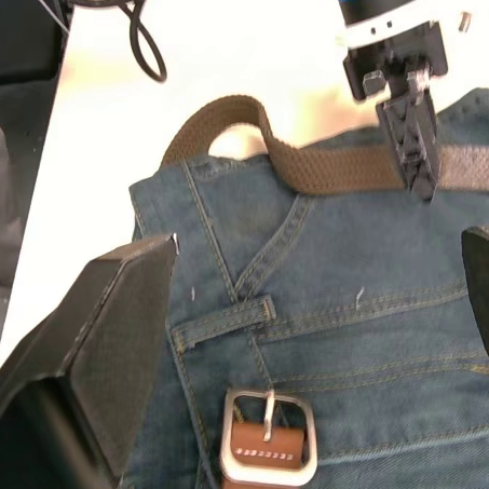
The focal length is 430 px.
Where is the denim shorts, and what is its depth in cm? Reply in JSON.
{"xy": [323, 299], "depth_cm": 23.1}
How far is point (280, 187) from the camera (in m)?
0.26
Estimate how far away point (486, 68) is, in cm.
35.8
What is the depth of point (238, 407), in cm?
19.2
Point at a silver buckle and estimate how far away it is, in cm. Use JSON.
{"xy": [246, 474], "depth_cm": 16.4}
